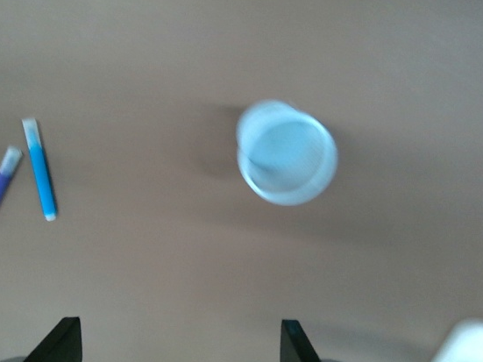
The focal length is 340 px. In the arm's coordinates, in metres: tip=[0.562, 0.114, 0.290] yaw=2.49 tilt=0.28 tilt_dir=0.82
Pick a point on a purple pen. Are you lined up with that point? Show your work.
Purple pen: pixel (10, 159)
Spot straight below the gripper: (202, 162)
Error right in the image ≈ -0.242 m
Error up in the image ≈ 0.008 m
Image right, in the arm's axes = (cos(yaw), sin(yaw)) = (cos(2.49), sin(2.49)) = (-0.795, 0.606)
Image up, in the arm's axes = (-sin(yaw), cos(yaw)) = (-0.606, -0.795)
Move = error right × image right + error up × image up = -0.242 × (-0.795, 0.606) + 0.008 × (-0.606, -0.795) = (0.188, -0.153) m
Target = tip + move = (0.562, 0.114) + (0.188, -0.153) = (0.750, -0.039) m
Length of the move = √(0.188² + (-0.153)²) = 0.242 m
Lined up (within 0.02 m)? 0.242 ≥ 0.02, so no
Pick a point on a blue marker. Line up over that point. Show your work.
Blue marker: pixel (31, 124)
Spot straight below the gripper: (202, 162)
Error right in the image ≈ -0.209 m
Error up in the image ≈ 0.052 m
Image right, in the arm's axes = (cos(yaw), sin(yaw)) = (cos(2.49), sin(2.49)) = (-0.795, 0.606)
Image up, in the arm's axes = (-sin(yaw), cos(yaw)) = (-0.606, -0.795)
Move = error right × image right + error up × image up = -0.209 × (-0.795, 0.606) + 0.052 × (-0.606, -0.795) = (0.135, -0.168) m
Target = tip + move = (0.562, 0.114) + (0.135, -0.168) = (0.697, -0.054) m
Length of the move = √(0.135² + (-0.168)²) = 0.216 m
Lined up already (within 0.02 m)? 0.216 ≥ 0.02, so no
